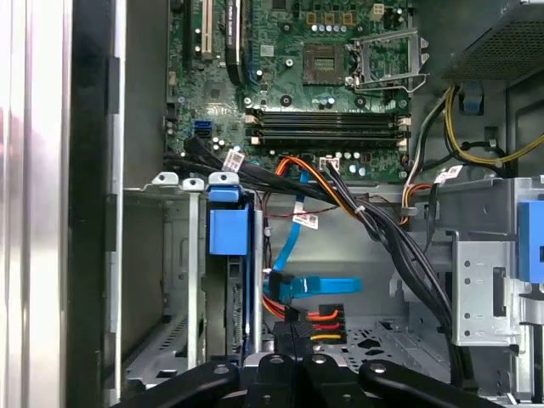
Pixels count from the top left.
Prompt: In this picture, how far from the camera is the cage at (161, 280)? Answer in mm. Number only.
Response: 341

Prompt: Given 200mm, is the spot at (354, 175) nearer the camera than that?
Response: no

Prompt: What's the depth of the spot at (497, 390) in this frame? Answer in mm. Number only.
Response: 208

